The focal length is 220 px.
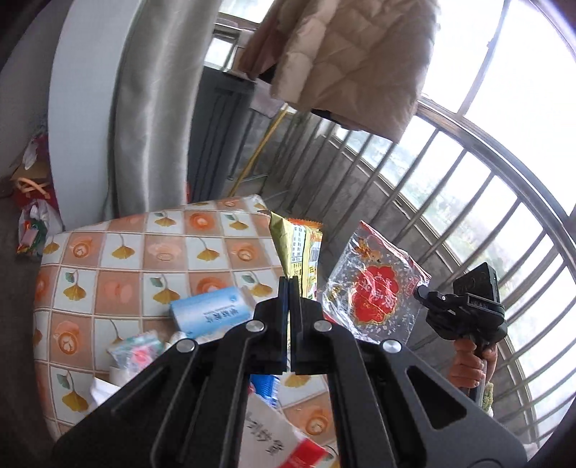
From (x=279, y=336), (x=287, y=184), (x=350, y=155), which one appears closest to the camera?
(x=279, y=336)

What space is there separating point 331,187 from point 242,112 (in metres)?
0.698

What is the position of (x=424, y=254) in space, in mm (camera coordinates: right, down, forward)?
(553, 101, 775)

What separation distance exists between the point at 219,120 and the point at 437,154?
2.919 ft

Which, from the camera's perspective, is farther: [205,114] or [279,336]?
[205,114]

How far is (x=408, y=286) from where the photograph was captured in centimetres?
24.0

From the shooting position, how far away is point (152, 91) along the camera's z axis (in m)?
0.492

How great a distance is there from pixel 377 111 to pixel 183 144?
678 mm

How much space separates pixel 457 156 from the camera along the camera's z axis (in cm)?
64.5

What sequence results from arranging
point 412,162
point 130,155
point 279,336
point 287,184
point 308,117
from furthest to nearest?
point 287,184
point 308,117
point 412,162
point 130,155
point 279,336

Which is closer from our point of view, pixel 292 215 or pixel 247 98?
pixel 247 98

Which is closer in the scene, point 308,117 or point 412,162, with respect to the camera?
point 412,162

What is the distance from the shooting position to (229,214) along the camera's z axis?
1.929ft

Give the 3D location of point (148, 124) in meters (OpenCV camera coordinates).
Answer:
(-0.458, -0.344, 0.552)

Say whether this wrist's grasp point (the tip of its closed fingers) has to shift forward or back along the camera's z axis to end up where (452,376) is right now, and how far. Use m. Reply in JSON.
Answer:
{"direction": "forward", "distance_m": 0.057}

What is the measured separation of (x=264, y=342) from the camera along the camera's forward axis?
7.4cm

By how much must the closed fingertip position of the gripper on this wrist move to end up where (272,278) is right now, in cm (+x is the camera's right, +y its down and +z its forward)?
(-3.7, 7.3, 35.4)

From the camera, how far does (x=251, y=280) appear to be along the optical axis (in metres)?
0.458

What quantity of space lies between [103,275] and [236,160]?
1.386m

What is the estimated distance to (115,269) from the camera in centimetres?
32.2

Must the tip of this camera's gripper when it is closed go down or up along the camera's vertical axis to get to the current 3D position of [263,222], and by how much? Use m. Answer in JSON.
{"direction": "up", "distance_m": 0.056}

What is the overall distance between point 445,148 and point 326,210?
76.4cm

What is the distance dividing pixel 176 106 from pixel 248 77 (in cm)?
30.2

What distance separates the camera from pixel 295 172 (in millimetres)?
1564

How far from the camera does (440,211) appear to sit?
73.9 centimetres

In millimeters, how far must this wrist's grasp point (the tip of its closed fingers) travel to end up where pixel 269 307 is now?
36

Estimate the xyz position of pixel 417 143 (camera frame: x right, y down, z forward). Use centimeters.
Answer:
(56.3, -38.2, 80.2)
